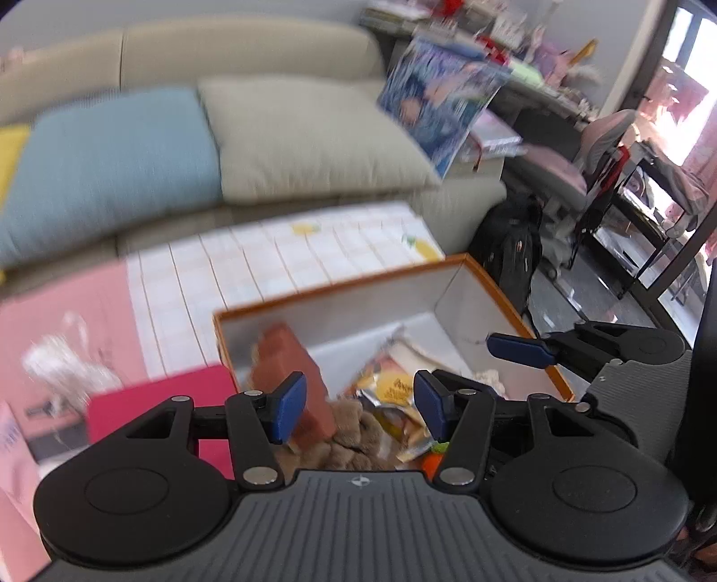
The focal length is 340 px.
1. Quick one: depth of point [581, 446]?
Approx. 0.060 m
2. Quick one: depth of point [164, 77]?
Approx. 0.728 m
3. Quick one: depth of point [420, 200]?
Approx. 0.762 m
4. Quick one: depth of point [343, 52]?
Approx. 1.011 m
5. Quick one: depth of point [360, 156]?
Approx. 0.559 m
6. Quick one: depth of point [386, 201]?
Approx. 0.659 m
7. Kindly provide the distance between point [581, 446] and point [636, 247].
Approx. 2.351 m
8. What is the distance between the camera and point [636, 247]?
Approx. 1.605 m
